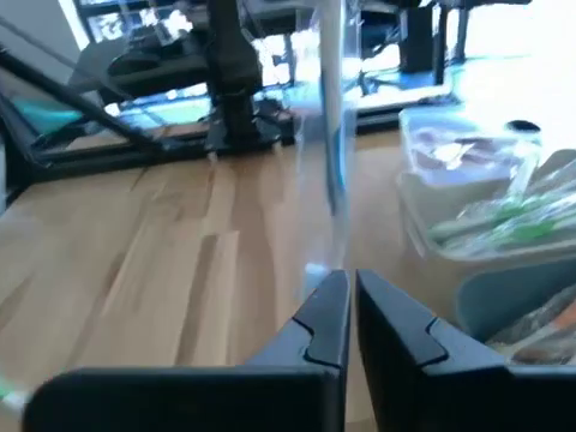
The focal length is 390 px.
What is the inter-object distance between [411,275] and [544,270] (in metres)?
0.133

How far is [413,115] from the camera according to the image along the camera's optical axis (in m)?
0.534

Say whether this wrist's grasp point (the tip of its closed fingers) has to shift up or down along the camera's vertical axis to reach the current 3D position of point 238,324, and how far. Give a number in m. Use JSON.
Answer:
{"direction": "down", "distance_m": 0.080}

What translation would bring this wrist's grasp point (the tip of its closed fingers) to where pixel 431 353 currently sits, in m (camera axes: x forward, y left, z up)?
(-0.048, -0.003, -0.003)

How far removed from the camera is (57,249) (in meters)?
0.503

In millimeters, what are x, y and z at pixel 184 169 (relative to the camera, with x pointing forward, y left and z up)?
(632, 162, 73)

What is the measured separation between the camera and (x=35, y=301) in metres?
0.428

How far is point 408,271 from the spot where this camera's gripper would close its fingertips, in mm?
289

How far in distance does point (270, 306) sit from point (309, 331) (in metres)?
0.308

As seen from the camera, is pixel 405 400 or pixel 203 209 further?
pixel 203 209

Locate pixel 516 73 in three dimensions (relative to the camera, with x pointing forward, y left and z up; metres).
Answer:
(3.054, -1.884, 1.173)

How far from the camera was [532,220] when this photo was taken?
309mm

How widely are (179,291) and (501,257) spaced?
0.986ft

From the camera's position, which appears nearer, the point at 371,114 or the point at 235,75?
the point at 235,75

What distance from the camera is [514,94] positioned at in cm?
270.4

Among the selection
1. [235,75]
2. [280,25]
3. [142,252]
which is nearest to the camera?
[142,252]

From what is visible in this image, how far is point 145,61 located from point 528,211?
0.915 meters

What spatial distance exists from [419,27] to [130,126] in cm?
265.5

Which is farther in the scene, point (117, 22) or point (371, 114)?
point (117, 22)

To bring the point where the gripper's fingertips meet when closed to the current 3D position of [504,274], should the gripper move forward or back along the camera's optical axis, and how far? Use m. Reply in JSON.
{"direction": "forward", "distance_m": 0.145}

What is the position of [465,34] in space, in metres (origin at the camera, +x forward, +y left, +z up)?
(3.149, -1.487, 1.528)

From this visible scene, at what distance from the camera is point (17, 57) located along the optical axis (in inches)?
22.69

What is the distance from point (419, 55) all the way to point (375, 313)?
3113mm

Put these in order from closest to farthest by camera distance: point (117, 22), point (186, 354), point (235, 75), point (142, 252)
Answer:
point (186, 354)
point (142, 252)
point (235, 75)
point (117, 22)

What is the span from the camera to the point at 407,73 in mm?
2969

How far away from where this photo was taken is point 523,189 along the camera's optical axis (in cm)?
35.0

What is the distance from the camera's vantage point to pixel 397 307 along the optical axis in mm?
78
